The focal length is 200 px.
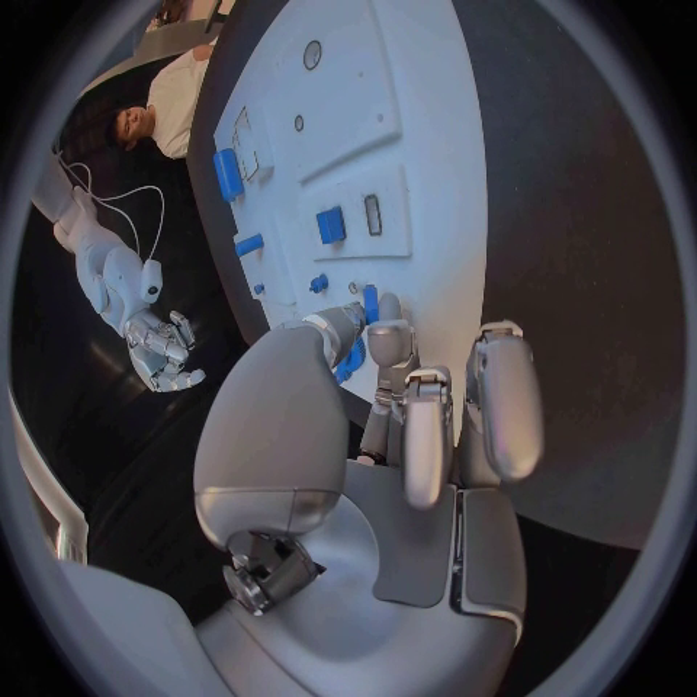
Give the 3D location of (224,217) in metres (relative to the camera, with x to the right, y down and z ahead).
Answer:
(-0.280, -0.235, 0.343)

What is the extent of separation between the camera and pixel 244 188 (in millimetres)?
234

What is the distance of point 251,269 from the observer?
1.009ft

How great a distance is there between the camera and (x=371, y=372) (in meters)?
0.23

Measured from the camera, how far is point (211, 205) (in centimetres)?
37.4

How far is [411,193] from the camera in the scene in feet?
0.37

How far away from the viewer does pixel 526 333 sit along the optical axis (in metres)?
0.10

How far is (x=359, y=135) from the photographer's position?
0.351 feet

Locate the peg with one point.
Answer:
[371, 304]

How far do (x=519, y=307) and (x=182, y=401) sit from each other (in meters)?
1.27

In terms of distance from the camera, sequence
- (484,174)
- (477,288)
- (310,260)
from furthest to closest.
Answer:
(310,260)
(477,288)
(484,174)

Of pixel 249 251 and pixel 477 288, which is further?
pixel 249 251

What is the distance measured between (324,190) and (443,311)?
0.13m

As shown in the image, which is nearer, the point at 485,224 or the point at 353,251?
the point at 485,224

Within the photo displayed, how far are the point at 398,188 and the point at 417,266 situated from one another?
47mm

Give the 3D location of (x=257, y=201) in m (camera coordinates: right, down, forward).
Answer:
(-0.132, -0.168, 0.229)

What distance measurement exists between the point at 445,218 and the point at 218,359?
3.953ft

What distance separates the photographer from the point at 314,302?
0.816 feet
